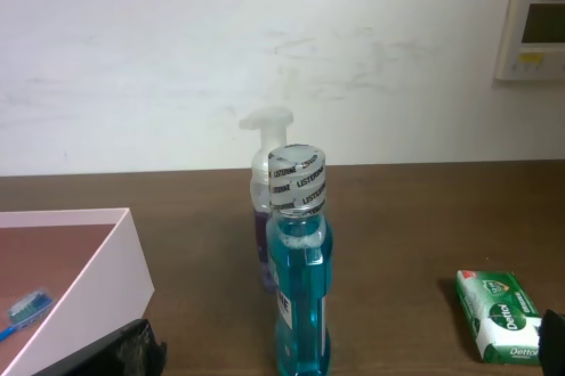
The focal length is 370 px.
Determine whether the toothbrush is within 25 in of the end-effector fingertips. Reply YES or NO.
=> YES.
Where is the green soap packet left-right relative to the gripper fingers, and how far?
=> 5.3 in right to line up with the green soap packet.
Find the depth of the green soap packet.
=> It's roughly 11.4 in from the lens.
How far does the teal mouthwash bottle at column 298, row 228 sit from the gripper fingertips?
=> About 4.4 in straight-line.
